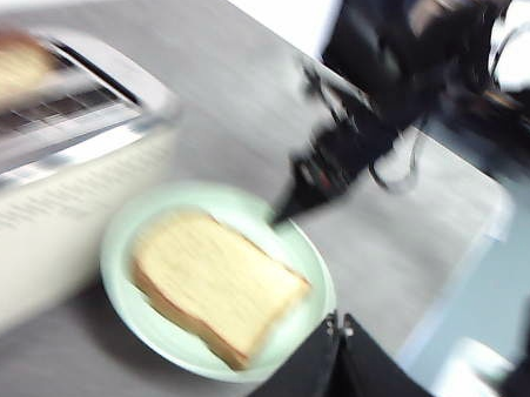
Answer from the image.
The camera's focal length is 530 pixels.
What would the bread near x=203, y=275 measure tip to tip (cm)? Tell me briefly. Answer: Around 15.4 centimeters long.
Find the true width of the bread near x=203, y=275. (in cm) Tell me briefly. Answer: 10.9 centimeters
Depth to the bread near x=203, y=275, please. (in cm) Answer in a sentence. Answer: The depth is 51.6 centimeters.
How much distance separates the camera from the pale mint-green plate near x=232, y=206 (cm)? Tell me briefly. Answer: 58.0 centimeters from the camera.
